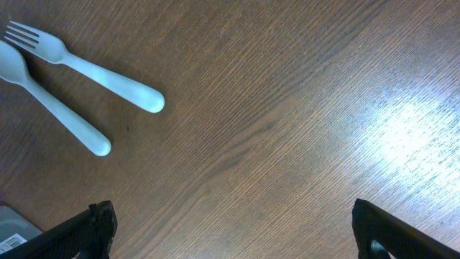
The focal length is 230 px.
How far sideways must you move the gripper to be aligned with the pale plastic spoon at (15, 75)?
From here, 21.2 centimeters to the left.
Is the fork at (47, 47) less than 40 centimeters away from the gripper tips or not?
Yes
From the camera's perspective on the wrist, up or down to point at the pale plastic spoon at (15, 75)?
Up, in its own frame.
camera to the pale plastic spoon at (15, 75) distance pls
Roughly 22.9 centimeters from the viewpoint.
